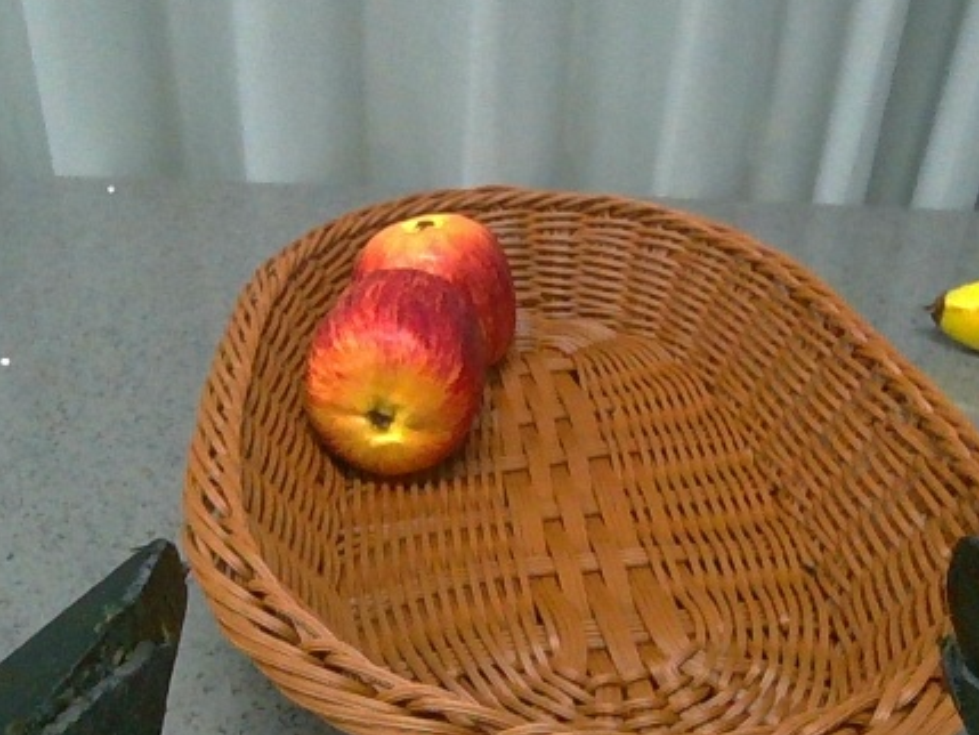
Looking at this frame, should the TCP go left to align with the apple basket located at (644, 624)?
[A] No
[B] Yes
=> [A] No
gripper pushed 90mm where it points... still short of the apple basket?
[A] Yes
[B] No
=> [A] Yes
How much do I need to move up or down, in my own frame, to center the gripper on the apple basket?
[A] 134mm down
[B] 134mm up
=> [A] 134mm down
